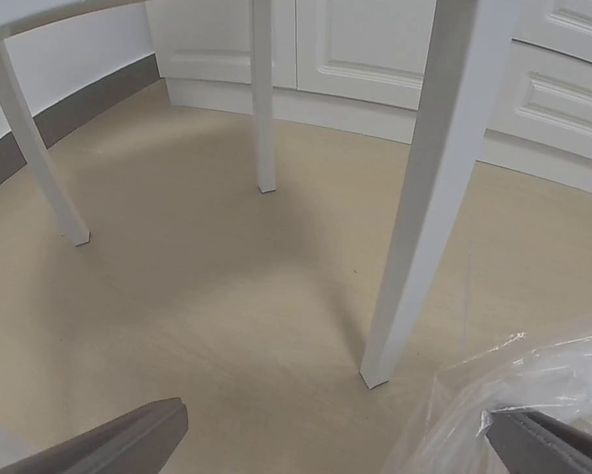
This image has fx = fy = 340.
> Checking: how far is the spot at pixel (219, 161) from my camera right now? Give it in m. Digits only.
0.667
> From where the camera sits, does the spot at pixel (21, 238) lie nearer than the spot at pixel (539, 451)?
nope
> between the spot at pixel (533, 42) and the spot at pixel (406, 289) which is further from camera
spot at pixel (533, 42)
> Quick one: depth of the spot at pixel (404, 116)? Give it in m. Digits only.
0.659
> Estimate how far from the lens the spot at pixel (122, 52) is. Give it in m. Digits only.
0.885
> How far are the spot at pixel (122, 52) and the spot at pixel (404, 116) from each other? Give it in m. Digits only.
0.843
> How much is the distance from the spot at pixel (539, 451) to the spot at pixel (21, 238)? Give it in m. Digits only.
0.737
